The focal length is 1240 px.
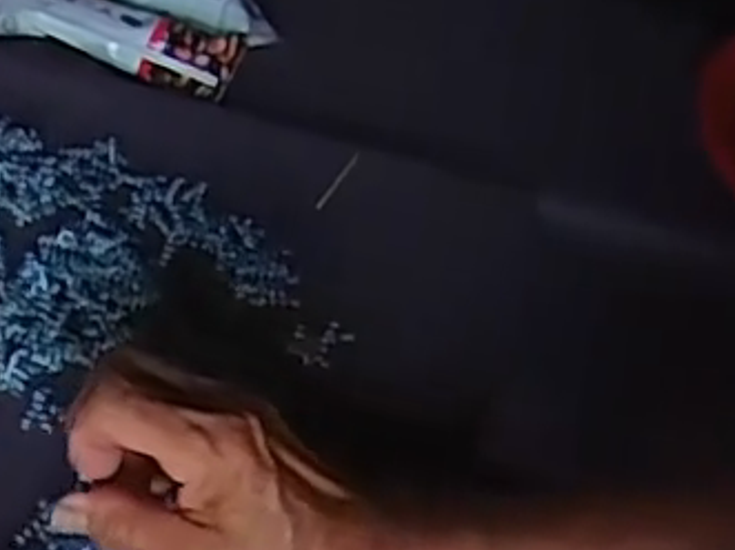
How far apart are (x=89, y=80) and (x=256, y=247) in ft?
0.529

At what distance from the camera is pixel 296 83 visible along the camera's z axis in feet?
2.311

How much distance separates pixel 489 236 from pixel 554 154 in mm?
234

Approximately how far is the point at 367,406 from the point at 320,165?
156 millimetres

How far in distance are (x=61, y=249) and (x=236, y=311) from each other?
85 millimetres

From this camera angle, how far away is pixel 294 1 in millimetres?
957

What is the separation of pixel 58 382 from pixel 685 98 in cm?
48.2

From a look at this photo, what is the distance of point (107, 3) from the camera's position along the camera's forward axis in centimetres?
68.3

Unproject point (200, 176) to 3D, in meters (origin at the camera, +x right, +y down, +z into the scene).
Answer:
(-0.081, -0.048, 0.602)

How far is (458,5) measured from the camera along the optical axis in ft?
2.948

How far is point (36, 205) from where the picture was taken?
0.578m

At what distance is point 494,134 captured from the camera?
851mm

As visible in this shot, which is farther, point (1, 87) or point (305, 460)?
point (1, 87)

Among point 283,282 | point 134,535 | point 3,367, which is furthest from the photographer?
point 283,282

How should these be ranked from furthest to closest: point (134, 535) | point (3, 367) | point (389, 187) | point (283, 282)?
point (389, 187) → point (283, 282) → point (3, 367) → point (134, 535)

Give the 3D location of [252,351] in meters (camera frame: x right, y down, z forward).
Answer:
(-0.049, 0.033, 0.531)

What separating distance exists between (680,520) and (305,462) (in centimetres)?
12.5

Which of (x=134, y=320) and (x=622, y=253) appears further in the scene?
(x=622, y=253)

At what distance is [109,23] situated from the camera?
0.675 meters

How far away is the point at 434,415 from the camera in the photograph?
0.527 metres

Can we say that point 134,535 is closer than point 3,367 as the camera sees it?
Yes

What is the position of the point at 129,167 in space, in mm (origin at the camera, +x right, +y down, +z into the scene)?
(-117, -53, 601)

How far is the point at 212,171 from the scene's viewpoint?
605 millimetres
